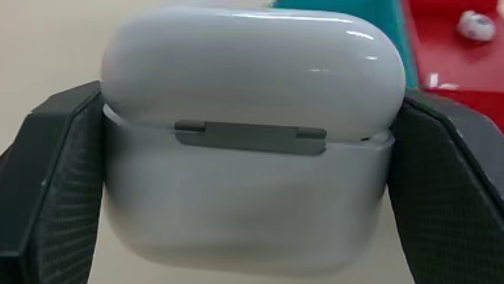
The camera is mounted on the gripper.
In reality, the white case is 5 centimeters wide.
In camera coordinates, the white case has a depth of 8 centimeters.
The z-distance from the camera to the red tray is 34 centimeters.
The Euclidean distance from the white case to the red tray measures 31 centimeters.
